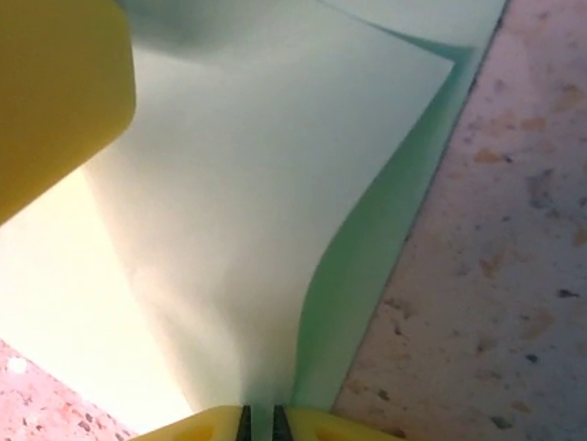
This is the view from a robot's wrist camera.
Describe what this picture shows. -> A close-up from a gripper with yellow parts shows pale greenish-white paper, with one corner curling up, lying on a speckled stone-like surface.
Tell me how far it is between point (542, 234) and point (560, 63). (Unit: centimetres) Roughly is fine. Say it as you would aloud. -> Two centimetres.
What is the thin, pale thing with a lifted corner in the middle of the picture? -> It looks like a sheet of pale paper.
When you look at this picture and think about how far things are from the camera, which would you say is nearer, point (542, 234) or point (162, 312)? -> Point (542, 234).
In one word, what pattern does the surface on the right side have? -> Speckled
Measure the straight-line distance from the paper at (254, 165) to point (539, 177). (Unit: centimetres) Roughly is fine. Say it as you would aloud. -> Four centimetres.
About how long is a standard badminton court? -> About 13.4 metres
